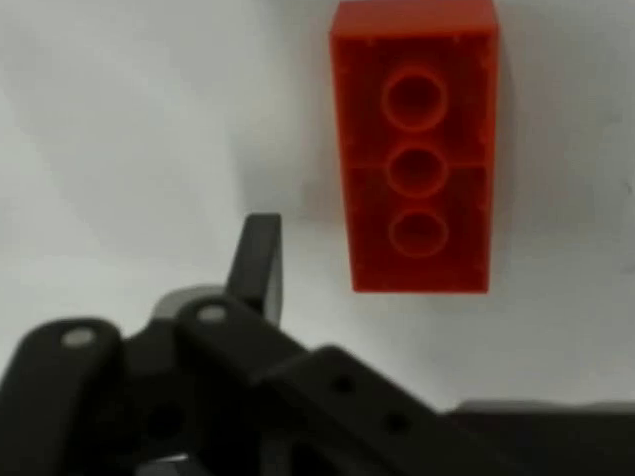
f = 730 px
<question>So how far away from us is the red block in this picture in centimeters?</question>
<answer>16.0 cm</answer>
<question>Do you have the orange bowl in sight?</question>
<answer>No</answer>
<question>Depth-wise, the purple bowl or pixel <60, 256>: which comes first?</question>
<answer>No purple bowl visible</answer>
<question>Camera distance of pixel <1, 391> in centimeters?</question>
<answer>9.8 cm</answer>
